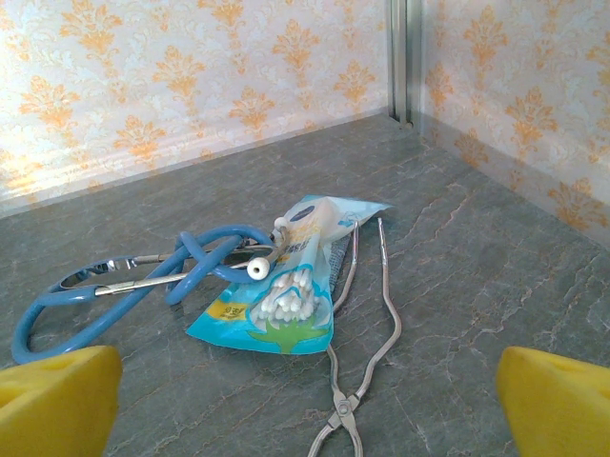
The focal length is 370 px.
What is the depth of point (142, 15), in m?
0.392
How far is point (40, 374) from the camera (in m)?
0.075
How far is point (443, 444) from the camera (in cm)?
16.6
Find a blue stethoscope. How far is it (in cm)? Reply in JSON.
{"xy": [219, 262], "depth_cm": 23.4}
